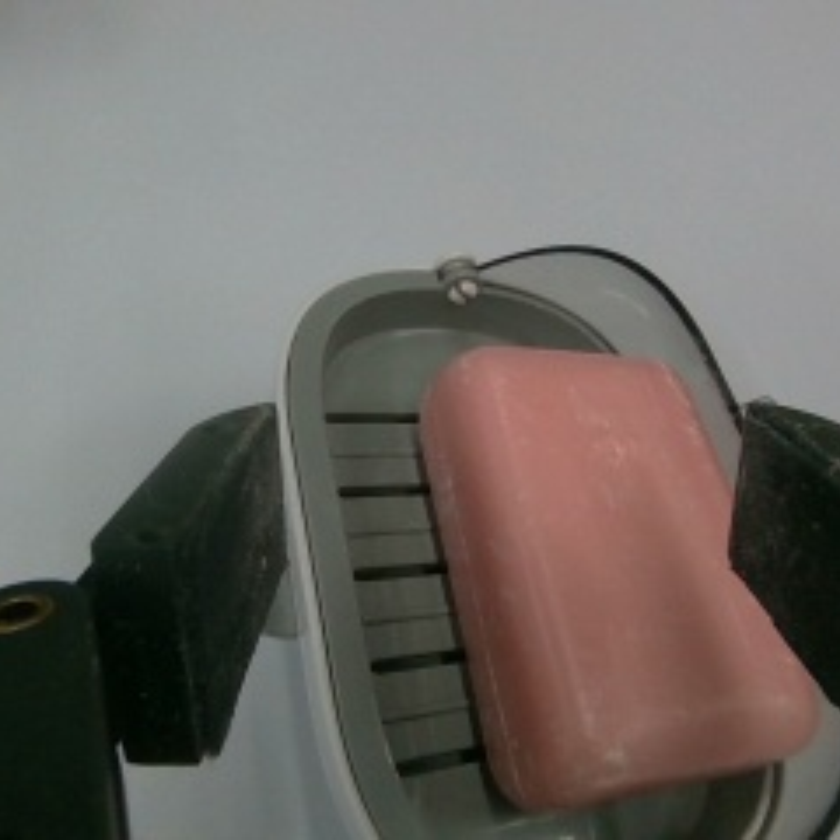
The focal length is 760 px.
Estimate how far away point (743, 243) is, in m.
0.225
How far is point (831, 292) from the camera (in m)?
0.214
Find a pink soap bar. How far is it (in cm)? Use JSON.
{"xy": [645, 691], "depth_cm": 11.0}
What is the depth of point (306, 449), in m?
0.122
